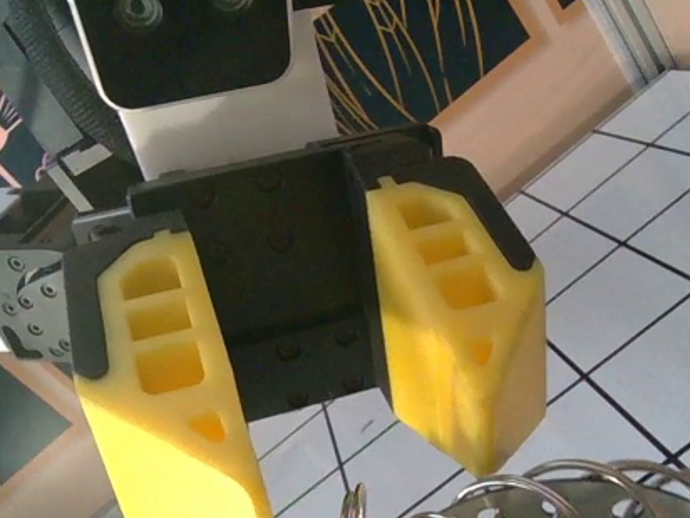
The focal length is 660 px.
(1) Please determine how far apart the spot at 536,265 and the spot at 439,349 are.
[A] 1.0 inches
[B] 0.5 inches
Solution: [A]
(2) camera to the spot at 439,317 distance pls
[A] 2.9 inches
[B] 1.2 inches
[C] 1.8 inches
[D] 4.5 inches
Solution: [D]
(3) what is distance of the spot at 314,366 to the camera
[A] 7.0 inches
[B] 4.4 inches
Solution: [A]
